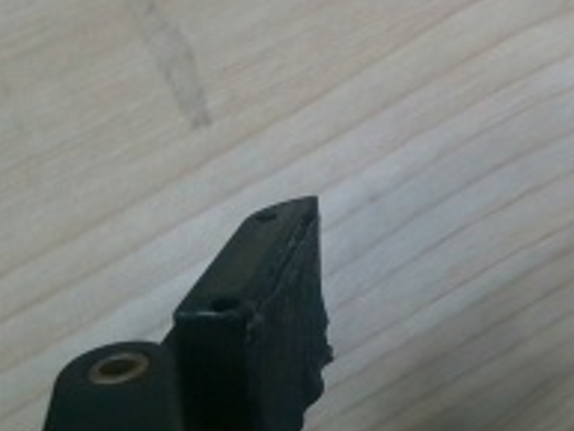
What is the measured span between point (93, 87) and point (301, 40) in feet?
0.18

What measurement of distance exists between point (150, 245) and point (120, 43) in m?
0.06

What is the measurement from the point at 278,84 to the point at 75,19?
62 mm

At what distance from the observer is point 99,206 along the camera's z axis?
0.538 feet

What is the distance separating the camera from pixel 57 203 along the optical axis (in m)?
0.17

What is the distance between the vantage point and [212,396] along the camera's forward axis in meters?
0.08

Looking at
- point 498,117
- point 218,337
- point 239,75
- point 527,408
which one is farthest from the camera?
point 239,75

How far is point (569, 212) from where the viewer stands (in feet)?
0.43

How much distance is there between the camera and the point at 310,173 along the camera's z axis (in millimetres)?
151

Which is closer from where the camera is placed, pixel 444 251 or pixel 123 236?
pixel 444 251

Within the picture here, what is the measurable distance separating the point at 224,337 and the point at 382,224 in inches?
2.91

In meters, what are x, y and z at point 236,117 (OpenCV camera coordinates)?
(-0.011, -0.024, 0.163)

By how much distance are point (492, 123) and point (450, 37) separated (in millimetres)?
26

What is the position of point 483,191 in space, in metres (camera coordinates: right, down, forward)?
(0.043, -0.005, 0.137)

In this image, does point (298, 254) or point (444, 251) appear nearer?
point (298, 254)

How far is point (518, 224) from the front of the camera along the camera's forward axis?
0.434 feet

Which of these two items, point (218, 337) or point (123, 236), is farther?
point (123, 236)

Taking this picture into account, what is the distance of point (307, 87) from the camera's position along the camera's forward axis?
16.0 cm

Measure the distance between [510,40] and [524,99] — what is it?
0.02 m

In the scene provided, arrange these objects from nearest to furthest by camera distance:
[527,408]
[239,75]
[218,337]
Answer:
1. [218,337]
2. [527,408]
3. [239,75]

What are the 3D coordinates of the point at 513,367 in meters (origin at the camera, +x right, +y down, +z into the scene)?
(0.045, 0.030, 0.122)

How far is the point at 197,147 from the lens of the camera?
0.16 meters

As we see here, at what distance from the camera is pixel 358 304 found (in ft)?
0.45
